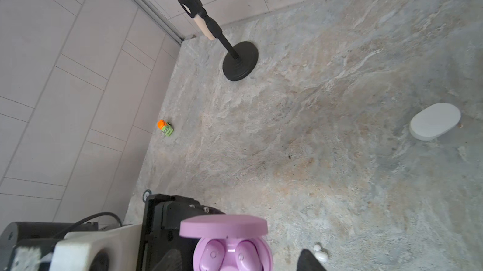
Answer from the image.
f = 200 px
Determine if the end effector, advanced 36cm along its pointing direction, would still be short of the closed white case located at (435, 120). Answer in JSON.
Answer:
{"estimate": false}
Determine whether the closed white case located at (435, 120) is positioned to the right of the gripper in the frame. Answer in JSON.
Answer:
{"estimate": true}
